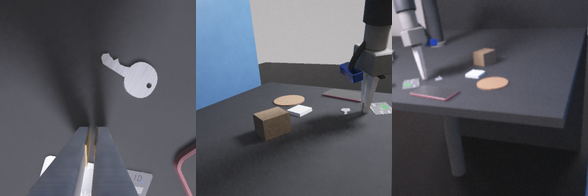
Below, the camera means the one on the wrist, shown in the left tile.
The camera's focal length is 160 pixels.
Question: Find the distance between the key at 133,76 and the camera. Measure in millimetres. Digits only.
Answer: 107

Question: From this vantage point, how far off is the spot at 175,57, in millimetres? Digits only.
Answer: 114

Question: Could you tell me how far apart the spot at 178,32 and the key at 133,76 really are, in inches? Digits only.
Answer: 1.8

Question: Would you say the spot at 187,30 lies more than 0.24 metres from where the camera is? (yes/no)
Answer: No

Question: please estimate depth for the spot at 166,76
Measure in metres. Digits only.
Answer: 0.115

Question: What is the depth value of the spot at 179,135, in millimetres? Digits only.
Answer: 127

